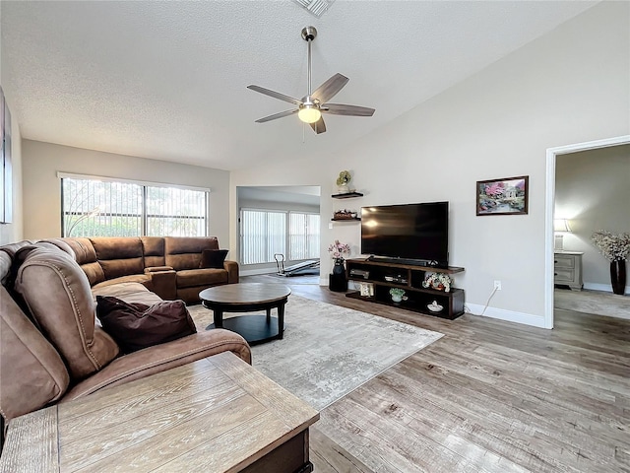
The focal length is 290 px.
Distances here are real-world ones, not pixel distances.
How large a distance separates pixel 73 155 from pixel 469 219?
19.6 ft

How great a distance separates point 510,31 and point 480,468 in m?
4.25

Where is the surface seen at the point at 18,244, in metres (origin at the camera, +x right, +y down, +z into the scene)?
(-1.73, 0.05, 1.67)

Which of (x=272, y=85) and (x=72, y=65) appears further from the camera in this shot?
(x=272, y=85)

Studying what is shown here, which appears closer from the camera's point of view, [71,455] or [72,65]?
[71,455]

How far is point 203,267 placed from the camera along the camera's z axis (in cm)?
487

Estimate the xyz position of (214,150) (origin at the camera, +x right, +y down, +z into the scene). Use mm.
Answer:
(-1779, -1519, 5055)

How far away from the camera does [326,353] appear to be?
2705 mm

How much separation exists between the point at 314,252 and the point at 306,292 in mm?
4502

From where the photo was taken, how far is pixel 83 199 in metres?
4.54

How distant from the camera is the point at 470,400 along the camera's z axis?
1962mm

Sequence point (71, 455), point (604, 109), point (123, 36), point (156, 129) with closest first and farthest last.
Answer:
1. point (71, 455)
2. point (123, 36)
3. point (604, 109)
4. point (156, 129)

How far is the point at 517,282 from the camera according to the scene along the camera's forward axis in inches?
143

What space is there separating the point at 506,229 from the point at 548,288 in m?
0.83

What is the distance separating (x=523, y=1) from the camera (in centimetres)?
297

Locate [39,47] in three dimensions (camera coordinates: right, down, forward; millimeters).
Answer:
(-2390, -1637, 2490)

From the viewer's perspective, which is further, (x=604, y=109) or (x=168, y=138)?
(x=168, y=138)

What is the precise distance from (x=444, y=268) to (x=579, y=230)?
3.80m

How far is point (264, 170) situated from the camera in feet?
20.1

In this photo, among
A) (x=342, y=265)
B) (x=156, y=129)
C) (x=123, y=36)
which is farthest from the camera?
(x=342, y=265)

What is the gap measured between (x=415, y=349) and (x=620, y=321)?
2941 mm

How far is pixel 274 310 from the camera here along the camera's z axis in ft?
13.7

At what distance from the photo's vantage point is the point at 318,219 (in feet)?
32.8
